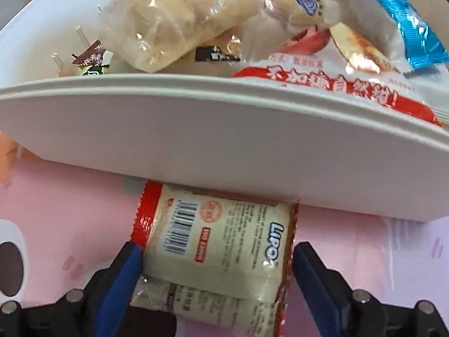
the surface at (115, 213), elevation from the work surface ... 0 millimetres
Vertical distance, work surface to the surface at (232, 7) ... 60 millimetres
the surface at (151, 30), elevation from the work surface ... 65 millimetres
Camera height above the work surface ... 128 millimetres
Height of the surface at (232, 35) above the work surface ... 44 millimetres
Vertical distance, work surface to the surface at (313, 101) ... 86 millimetres
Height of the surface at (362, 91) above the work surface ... 63 millimetres
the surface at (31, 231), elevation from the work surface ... 0 millimetres
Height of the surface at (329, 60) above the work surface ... 65 millimetres
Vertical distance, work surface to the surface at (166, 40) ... 61 millimetres
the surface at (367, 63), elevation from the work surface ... 68 millimetres
